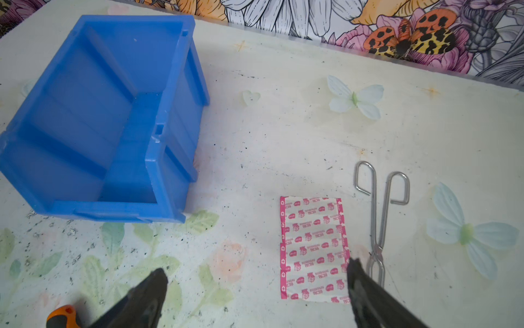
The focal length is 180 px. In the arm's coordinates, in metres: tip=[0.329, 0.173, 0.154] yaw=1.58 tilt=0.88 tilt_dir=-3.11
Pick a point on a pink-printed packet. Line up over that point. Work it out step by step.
Pink-printed packet: at (313, 246)
Spot straight below the gripper: (259, 266)
Gap right in the picture: about 0.070 m
Gap up in the picture: about 0.021 m
Picture right, in the arm's axes = (cos(yaw), sin(yaw)) = (cos(1.58), sin(1.58)) = (-0.009, 1.000)
Picture up, in the arm's axes = (-sin(yaw), cos(yaw)) = (-1.000, -0.009)
Move = gap right * picture right + gap up * picture up = 0.070 * (-0.009, 1.000) + 0.021 * (-1.000, -0.009) = (-0.022, 0.070) m
Target = tip + move = (0.329, 0.173) + (-0.022, 0.070) = (0.307, 0.243) m
Length of the move = sqrt((-0.022)^2 + 0.070^2) = 0.073 m
Already lined up (within 0.02 m)? 0.073 >= 0.02, so no
